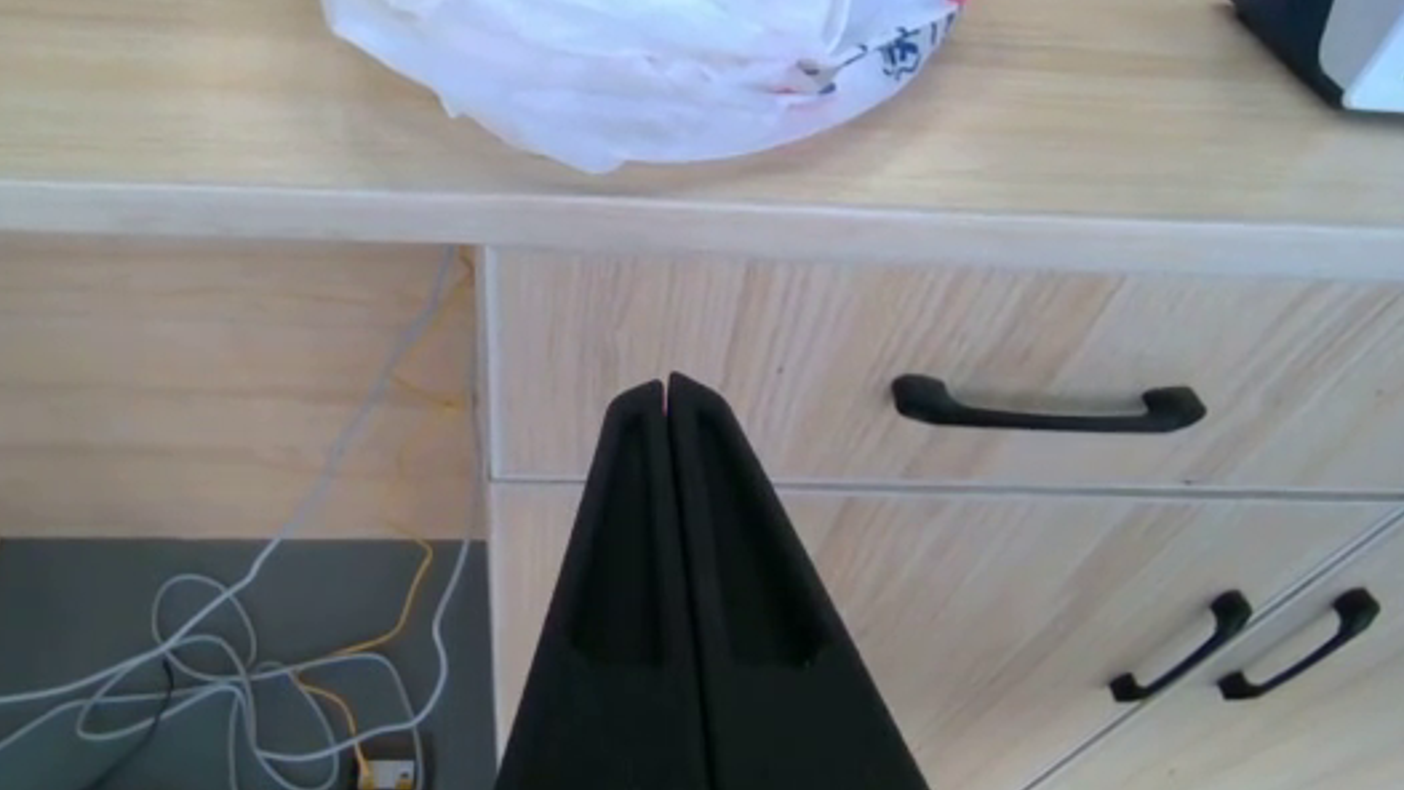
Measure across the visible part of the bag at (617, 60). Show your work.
Actual span ≈ 18.5 cm
Edges: (380, 60), (927, 60)
Span in pixels = 927 − 380 = 547 px
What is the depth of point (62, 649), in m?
1.113
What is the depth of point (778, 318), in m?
0.316
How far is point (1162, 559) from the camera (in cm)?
44.9
